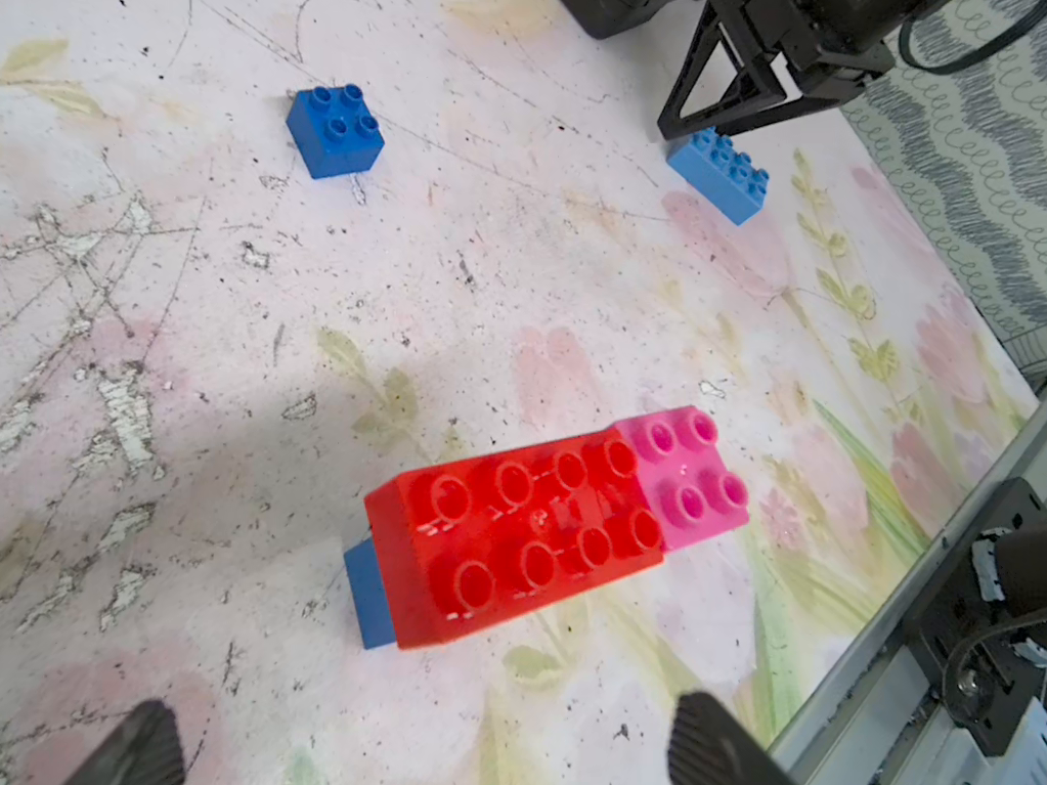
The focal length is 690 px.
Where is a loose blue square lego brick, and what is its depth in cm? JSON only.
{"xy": [335, 130], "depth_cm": 30.2}
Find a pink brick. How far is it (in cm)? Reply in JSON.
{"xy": [684, 473], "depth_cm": 17.5}
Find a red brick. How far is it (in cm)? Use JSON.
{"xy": [510, 538], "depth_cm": 14.7}
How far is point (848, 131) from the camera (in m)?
0.600
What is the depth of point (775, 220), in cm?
48.0
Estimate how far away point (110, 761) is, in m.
0.080
